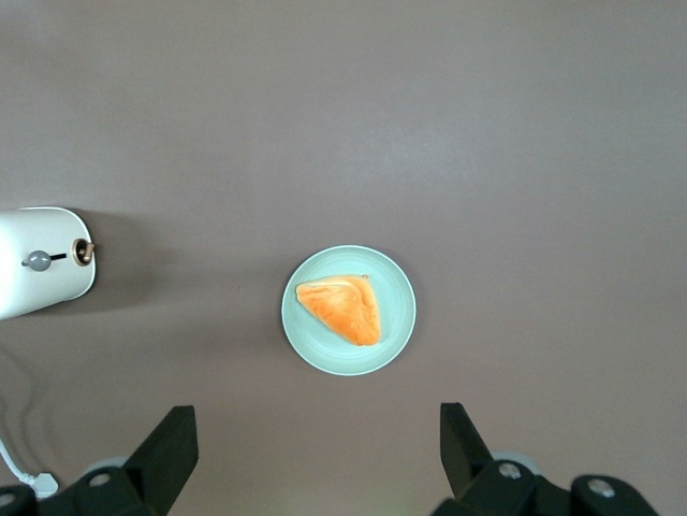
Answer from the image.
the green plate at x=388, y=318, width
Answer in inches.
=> About 7.8 inches.
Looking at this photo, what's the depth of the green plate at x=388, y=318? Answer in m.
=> About 0.629 meters.
